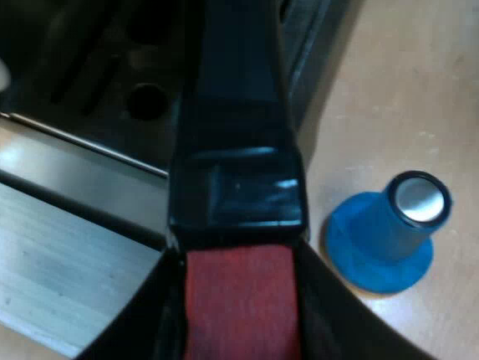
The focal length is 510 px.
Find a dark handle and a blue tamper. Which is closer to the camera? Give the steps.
Dark handle: pixel (232, 125), depth ≈ 10.0 cm
Blue tamper: pixel (383, 234), depth ≈ 21.1 cm
Compare the depths: 10.0 < 21.1
Closer to the camera: dark handle
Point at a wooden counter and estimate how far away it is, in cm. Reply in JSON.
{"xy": [413, 84], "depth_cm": 29.8}
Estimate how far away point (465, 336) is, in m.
0.241
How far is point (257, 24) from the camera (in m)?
0.112
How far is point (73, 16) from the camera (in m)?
0.250
